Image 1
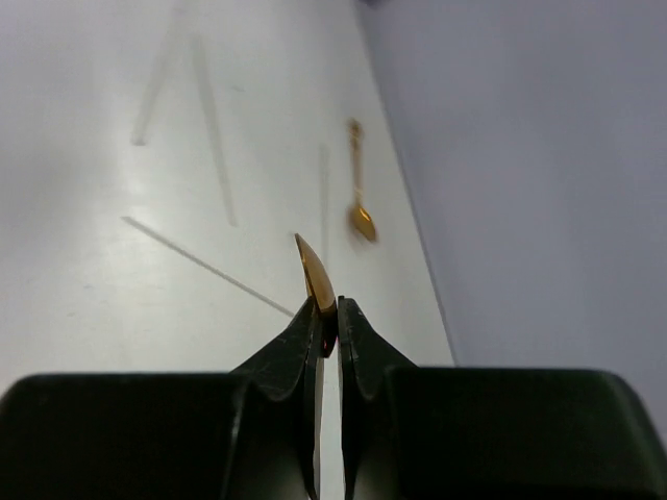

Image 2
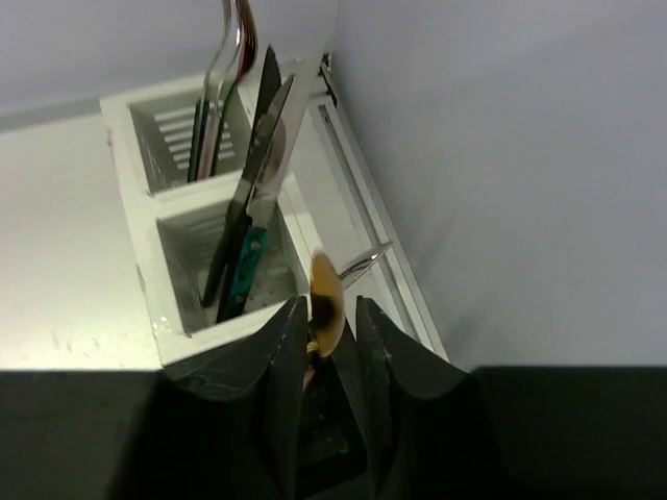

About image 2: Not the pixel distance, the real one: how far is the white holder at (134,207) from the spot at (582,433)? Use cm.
26.3
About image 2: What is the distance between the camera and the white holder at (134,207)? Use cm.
25.0
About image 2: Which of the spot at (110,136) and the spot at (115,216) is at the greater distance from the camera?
spot at (115,216)
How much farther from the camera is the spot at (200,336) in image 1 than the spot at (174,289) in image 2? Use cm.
17.0
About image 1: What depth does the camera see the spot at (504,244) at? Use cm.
61.0
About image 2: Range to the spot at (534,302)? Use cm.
26.6
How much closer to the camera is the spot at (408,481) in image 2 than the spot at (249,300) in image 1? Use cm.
38.9
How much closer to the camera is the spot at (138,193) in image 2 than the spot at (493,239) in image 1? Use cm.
36.7
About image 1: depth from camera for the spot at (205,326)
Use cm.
41.4
